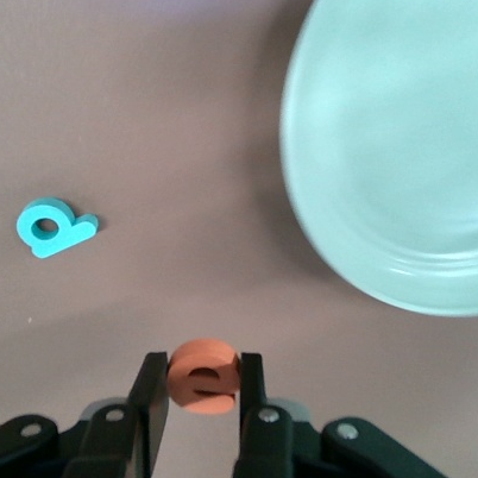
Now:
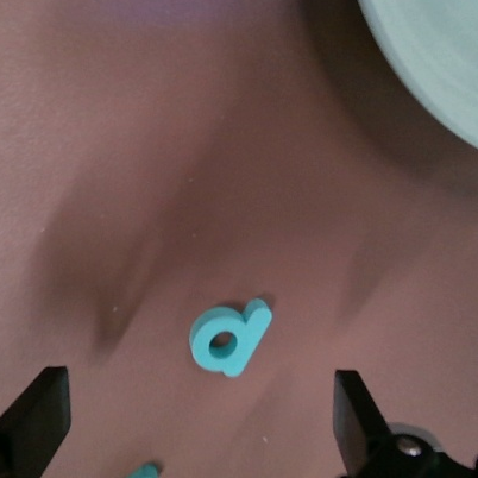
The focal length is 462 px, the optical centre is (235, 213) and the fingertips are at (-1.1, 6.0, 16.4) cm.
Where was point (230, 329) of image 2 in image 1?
[57, 222]
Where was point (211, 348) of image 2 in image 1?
[35, 225]
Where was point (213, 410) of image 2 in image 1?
[6, 271]
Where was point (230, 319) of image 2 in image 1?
[63, 215]
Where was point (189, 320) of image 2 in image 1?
[34, 195]
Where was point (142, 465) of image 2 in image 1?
out of view
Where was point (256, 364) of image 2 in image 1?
[61, 260]
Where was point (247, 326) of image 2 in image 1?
[72, 228]
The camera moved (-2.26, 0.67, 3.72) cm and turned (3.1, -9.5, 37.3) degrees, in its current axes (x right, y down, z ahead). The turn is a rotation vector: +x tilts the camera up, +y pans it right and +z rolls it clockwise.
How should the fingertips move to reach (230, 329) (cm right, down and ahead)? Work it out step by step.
In image 1: (57, 222)
Lens distortion: small
Without the rotation = (57, 222) rotated by (-3.1, 9.5, -37.3) degrees = (182, 323)
Shift in x = 182 - 230 = -48 px
Pixels from centre = 182 - 235 = -53 px
Depth = (focal length × move right - pixels from centre × move ahead) / shift = (462 × (-2.26) - (-53) × 3.72) / (-48) = (-1044.12 - (-197.16)) / (-48) = -846.96 / (-48) = 17.6 cm
Right of the camera = (x - centre x) × depth / focal length = (230 - 235) × 17.6 / 462 = -0.2 cm
Down from the camera = (y - centre y) × depth / focal length = (329 - 213) × 17.6 / 462 = 4.4 cm
Offset = (right, down, depth) - fingertips = (-0.2, 4.4, 17.6) - (-1.1, 6.0, 16.4) = (0.9, -1.6, 1.2) cm
Between the fingers? maybe
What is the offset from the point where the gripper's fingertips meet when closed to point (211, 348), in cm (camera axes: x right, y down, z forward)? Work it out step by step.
In image 1: (35, 225)
Lens distortion: small
Without the rotation = (35, 225) rotated by (-3.1, 9.5, -37.3) degrees = (167, 338)
Shift in x = 167 - 211 = -44 px
Pixels from centre = 167 - 235 = -68 px
Depth = (focal length × move right - pixels from centre × move ahead) / shift = (462 × (-2.26) - (-68) × 3.72) / (-44) = (-1044.12 - (-252.96)) / (-44) = -791.16 / (-44) = 18.0 cm
Right of the camera = (x - centre x) × depth / focal length = (211 - 235) × 18.0 / 462 = -0.9 cm
Down from the camera = (y - centre y) × depth / focal length = (348 - 213) × 18.0 / 462 = 5.3 cm
Offset = (right, down, depth) - fingertips = (-0.9, 5.3, 18.0) - (-1.1, 6.0, 16.4) = (0.2, -0.7, 1.6) cm
Between the fingers? no
